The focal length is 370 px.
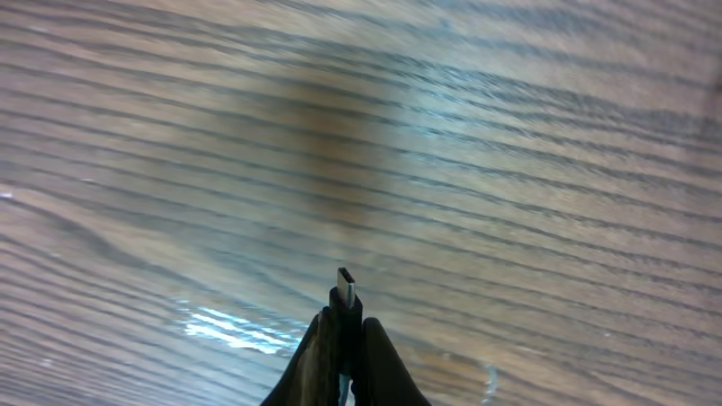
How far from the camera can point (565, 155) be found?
13.5 centimetres

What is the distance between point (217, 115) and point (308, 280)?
0.223 ft

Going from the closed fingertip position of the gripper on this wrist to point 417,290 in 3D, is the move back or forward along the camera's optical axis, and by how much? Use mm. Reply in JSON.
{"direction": "forward", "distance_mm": 46}

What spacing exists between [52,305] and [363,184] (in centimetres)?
12.5

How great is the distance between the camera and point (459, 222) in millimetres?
137

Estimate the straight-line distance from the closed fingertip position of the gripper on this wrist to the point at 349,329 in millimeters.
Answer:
11

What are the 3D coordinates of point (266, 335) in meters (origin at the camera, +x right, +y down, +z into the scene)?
(-0.035, 0.052, 0.141)

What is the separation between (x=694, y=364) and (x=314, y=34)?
20.1 cm

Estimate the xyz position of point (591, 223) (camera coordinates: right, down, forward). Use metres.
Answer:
(0.090, 0.009, 0.139)

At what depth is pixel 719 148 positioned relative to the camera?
0.137m

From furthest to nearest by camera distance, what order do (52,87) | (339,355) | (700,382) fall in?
(700,382) → (52,87) → (339,355)

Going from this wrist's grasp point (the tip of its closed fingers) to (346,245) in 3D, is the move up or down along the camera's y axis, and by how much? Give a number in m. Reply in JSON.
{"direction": "up", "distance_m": 0.018}

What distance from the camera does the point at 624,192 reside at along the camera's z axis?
0.138m

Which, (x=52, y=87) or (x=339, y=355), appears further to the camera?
(x=52, y=87)

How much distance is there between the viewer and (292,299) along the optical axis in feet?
0.456

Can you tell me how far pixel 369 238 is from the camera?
0.448 ft

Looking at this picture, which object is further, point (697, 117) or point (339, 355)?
point (697, 117)

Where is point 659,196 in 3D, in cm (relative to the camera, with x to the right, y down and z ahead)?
(11.6, -0.2, 13.9)

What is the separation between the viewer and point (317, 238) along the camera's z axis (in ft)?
0.445

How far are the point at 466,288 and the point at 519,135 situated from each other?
6.0cm

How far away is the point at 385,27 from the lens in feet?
0.410

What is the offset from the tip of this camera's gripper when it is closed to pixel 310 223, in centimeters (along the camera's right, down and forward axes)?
(-1.7, -2.6, 4.0)

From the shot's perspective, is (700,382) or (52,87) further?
(700,382)

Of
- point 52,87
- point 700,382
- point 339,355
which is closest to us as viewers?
point 339,355

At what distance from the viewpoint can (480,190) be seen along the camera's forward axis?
0.444ft

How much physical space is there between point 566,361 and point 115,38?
207mm

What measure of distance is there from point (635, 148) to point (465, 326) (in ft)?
0.305
